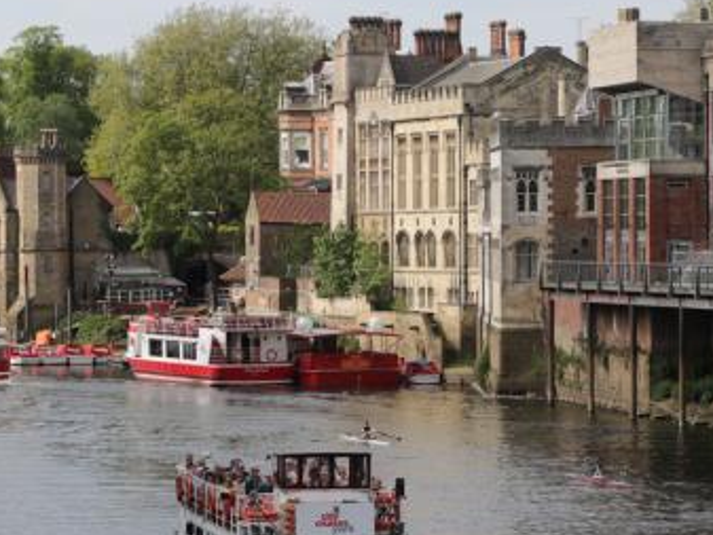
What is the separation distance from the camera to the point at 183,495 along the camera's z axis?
67405 mm

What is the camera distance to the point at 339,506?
195ft

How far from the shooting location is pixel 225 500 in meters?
63.0

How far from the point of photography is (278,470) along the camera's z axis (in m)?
62.8

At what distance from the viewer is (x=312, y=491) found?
6177 cm

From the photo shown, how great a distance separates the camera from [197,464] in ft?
229

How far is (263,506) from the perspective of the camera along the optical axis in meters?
61.1
